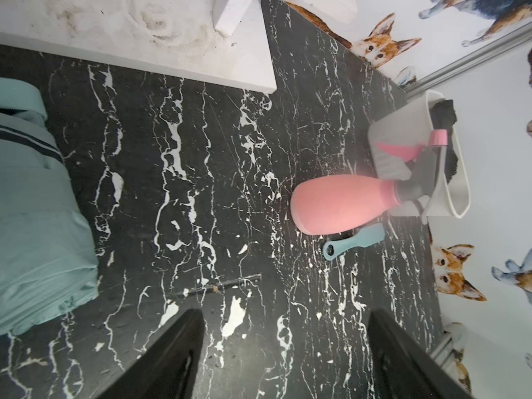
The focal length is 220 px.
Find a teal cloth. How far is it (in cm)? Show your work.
Position in the image: (27, 225)
Edge pixels: (36, 88), (36, 325)
Size in pixels = 325 - 88 = 237 px
True size ≈ 16.3 cm
Depth = focal length × true size / size in pixels = 220 × 16.3 / 237 = 15.1 cm
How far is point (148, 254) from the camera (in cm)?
21.9
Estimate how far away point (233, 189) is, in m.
0.29
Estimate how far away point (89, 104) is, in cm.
20.8
